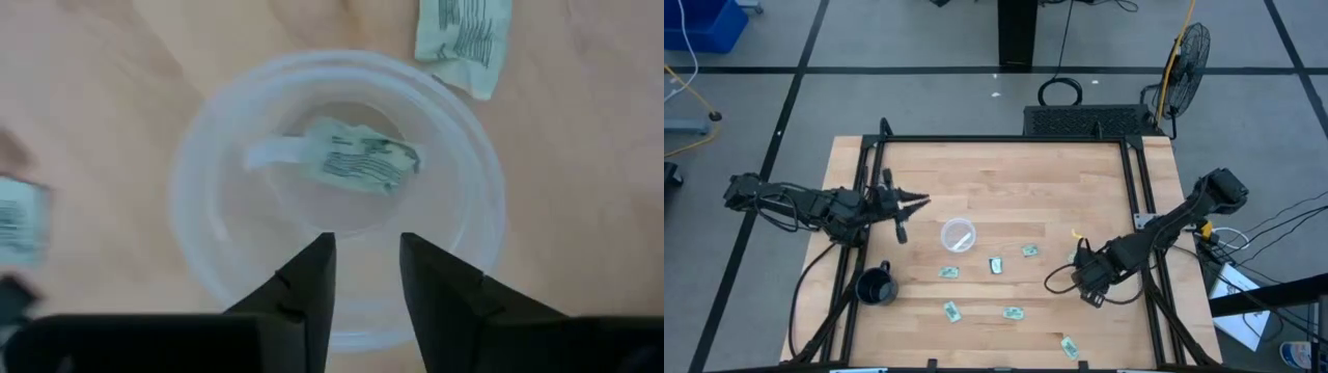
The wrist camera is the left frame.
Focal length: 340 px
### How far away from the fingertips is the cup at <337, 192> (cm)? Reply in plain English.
It measures 5.3cm.

